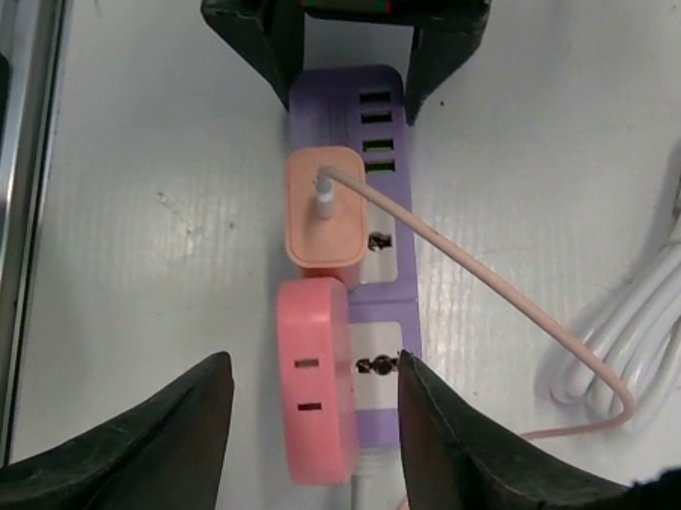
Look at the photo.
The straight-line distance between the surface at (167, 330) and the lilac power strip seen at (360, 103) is 13.1 cm.
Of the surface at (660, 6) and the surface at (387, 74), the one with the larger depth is the surface at (660, 6).
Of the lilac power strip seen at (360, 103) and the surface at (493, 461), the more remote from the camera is the lilac power strip seen at (360, 103).
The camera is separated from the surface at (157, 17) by 30.0 cm.
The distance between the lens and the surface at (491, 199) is 27.7 cm.
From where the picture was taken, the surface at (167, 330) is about 26.4 cm away.
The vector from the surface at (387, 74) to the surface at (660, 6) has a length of 15.1 cm.
